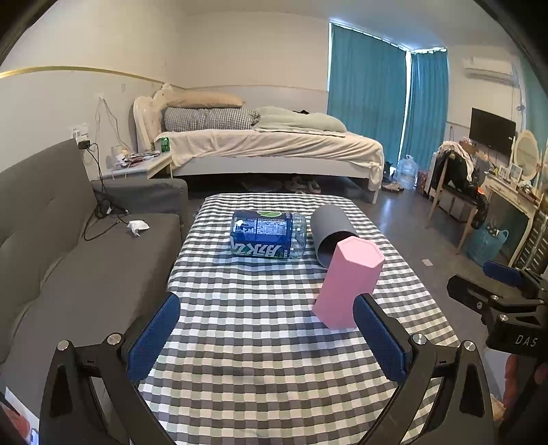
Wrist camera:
Prompt: Check whether the camera can see a bed. Write 1 for yes and 0 for no.
Response: 1

Prompt: Work out how far the checkered table at (260, 329) is from the camera's viewpoint.
Response: 8.7 inches.

Prompt: Tell me if point (357, 145) is nearer to the camera than 100 inches. Write 1 for yes and 0 for no.
Response: 1

Prompt: In this picture, how far from the camera is the grey cup?
Response: 11.1 inches.

Prompt: I'm trying to figure out if point (328, 123) or point (392, 111) is closer to the camera. Which?
Response: Point (328, 123).

Prompt: Can the camera see the blue-labelled bottle right now? Write 1 for yes and 0 for no.
Response: 1

